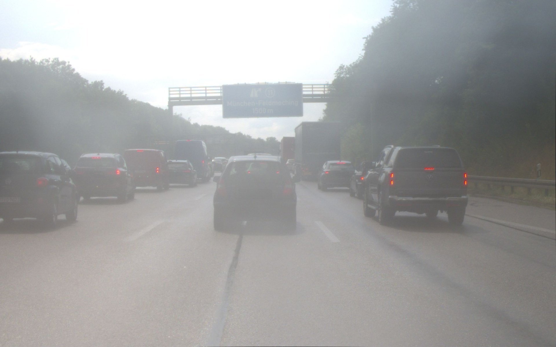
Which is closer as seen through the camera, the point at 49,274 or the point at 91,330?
the point at 91,330

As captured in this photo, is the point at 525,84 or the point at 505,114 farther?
the point at 505,114

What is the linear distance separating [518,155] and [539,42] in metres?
6.10

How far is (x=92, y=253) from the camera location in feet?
51.6

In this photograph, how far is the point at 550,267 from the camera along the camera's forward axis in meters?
13.8

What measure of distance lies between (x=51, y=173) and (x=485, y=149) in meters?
39.9

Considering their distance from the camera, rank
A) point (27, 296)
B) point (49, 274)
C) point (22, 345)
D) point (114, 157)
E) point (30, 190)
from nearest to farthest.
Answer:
point (22, 345) → point (27, 296) → point (49, 274) → point (30, 190) → point (114, 157)

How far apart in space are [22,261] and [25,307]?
15.5 ft

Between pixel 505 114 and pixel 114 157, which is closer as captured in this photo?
pixel 114 157

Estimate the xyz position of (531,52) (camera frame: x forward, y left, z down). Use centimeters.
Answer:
(5276, -1360, -621)

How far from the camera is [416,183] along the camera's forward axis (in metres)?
21.4

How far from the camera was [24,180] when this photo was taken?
20.4 m

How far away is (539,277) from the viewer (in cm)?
1271

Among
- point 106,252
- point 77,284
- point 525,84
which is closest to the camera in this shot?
point 77,284

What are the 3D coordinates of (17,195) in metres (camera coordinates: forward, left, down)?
(20.40, 5.33, 0.51)

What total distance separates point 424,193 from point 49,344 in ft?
46.8

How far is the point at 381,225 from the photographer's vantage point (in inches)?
876

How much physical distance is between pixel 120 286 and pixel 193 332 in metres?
3.39

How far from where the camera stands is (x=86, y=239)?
1819cm

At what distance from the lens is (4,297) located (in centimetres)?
1072

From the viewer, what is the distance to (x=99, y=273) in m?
13.1

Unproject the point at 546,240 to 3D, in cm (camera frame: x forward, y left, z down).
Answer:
(1838, -501, 130)

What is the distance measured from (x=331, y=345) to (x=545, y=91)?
49559mm
